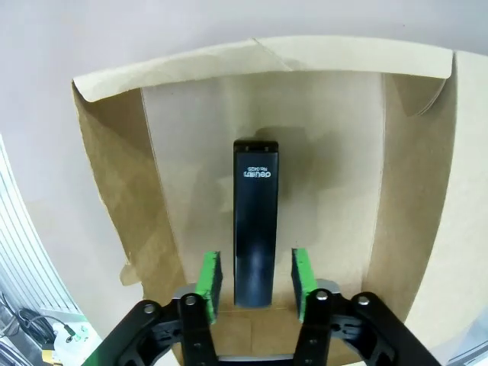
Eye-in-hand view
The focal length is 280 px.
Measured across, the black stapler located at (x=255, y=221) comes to 2.8 cm.
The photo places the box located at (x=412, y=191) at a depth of 16.4 cm.
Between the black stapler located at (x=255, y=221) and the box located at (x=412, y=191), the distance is 11.0 cm.
